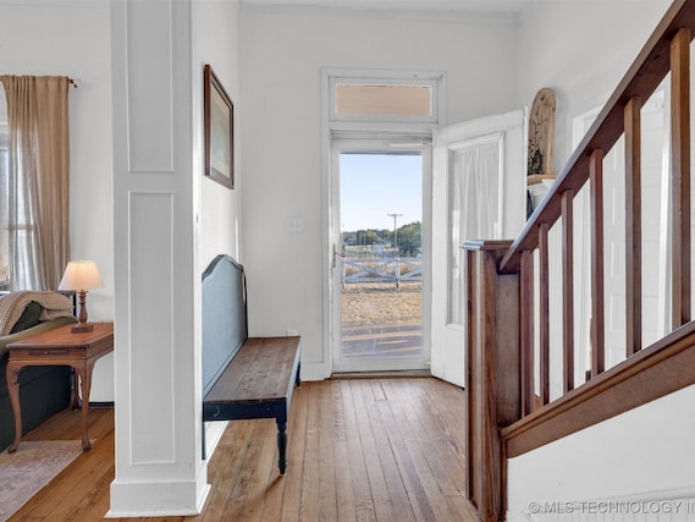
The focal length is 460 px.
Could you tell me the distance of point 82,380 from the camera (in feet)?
8.41

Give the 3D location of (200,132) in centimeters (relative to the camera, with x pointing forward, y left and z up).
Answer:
(214, 67, 59)

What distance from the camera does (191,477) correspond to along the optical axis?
77.8 inches

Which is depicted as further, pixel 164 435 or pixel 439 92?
pixel 439 92

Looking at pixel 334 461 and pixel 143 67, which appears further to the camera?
pixel 334 461

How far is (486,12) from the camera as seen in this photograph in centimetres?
363

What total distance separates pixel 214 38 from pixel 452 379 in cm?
285

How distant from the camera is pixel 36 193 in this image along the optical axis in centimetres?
315

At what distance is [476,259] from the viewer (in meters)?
1.63

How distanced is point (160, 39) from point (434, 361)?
2942 mm

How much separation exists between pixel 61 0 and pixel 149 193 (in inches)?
87.1

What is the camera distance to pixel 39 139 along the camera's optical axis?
314 cm

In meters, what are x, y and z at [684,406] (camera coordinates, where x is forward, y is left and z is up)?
(0.80, -0.60, -0.26)

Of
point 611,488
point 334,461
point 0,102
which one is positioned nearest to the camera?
point 611,488

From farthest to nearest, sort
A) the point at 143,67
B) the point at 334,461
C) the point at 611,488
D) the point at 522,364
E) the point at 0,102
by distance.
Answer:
1. the point at 0,102
2. the point at 334,461
3. the point at 143,67
4. the point at 522,364
5. the point at 611,488

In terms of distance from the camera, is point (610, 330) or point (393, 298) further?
point (393, 298)

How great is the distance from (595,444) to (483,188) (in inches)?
101

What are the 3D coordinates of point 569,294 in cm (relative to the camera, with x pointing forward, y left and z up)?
(120, -59, -9)

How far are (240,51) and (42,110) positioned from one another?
1.42m

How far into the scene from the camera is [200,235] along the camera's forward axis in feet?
7.32

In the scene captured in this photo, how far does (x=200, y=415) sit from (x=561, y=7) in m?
3.30

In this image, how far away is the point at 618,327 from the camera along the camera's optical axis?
272 cm

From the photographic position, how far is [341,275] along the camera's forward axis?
12.5 feet
